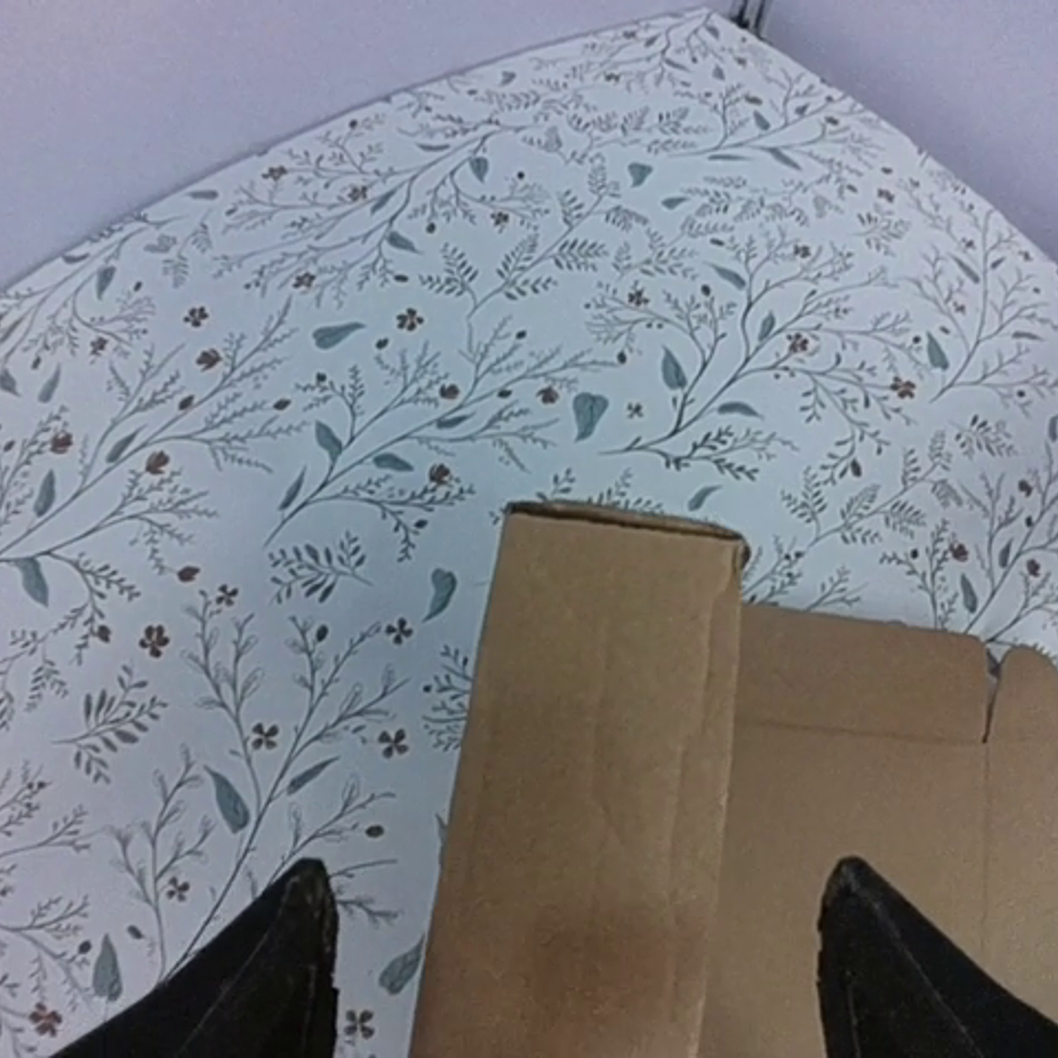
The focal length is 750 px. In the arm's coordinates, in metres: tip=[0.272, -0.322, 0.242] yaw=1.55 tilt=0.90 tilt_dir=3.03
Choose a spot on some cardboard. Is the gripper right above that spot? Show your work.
Cardboard: at (651, 710)
Where the gripper would land: (549, 892)
Offset right in the picture ~ 0.023 m
Offset up in the picture ~ 0.040 m
Picture right, in the arm's axes = (cos(yaw), sin(yaw)) = (cos(1.55), sin(1.55)) = (0.021, 1.000)
Picture up, in the arm's axes = (-sin(yaw), cos(yaw)) = (-1.000, 0.021)
Move = offset right * picture right + offset up * picture up = 0.023 * (0.021, 1.000) + 0.040 * (-1.000, 0.021) = (-0.040, 0.024) m
Target = tip + move = (0.272, -0.322) + (-0.040, 0.024) = (0.232, -0.298) m
Distance to move = sqrt((-0.040)**2 + 0.024**2) = 0.047 m
Lined up (within 0.02 m)? 0.047 >= 0.02, so no
